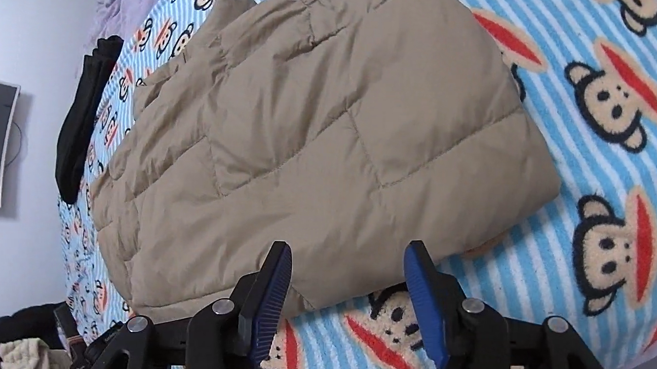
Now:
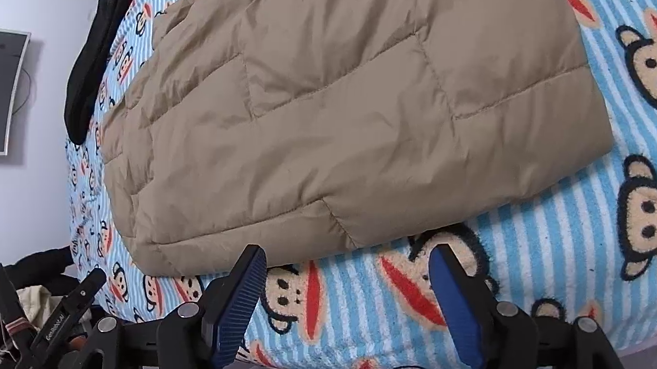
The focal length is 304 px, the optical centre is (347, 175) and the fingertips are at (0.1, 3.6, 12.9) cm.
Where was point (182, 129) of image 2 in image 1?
[162, 205]
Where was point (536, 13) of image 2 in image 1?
[460, 70]
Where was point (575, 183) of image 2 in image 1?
[527, 233]
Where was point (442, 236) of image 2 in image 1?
[396, 294]
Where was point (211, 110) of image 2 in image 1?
[185, 189]
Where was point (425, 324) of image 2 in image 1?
out of view
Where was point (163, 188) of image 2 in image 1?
[150, 257]
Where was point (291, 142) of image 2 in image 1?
[252, 218]
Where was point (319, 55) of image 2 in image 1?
[270, 138]
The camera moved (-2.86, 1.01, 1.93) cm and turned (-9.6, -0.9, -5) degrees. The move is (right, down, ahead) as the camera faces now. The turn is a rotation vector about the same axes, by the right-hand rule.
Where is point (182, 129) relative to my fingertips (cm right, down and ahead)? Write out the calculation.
In image 1: (162, 205)
Lens distortion: too large to triangulate
Depth by eye ≈ 22.2 cm
Right of the camera ≈ -13.6 cm
Down from the camera ≈ -3.8 cm
Offset = (right, down, depth) − fingertips = (-13.6, -3.8, 22.2) − (0.1, 3.6, 12.9) = (-13.7, -7.4, 9.3) cm
Between the fingers? no
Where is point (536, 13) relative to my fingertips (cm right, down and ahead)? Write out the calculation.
In image 1: (460, 70)
Lens distortion: too large to triangulate
Depth by eye ≈ 11.9 cm
Right of the camera ≈ 9.9 cm
Down from the camera ≈ -8.5 cm
Offset = (right, down, depth) − fingertips = (9.9, -8.5, 11.9) − (0.1, 3.6, 12.9) = (9.8, -12.1, -1.0) cm
Between the fingers? no
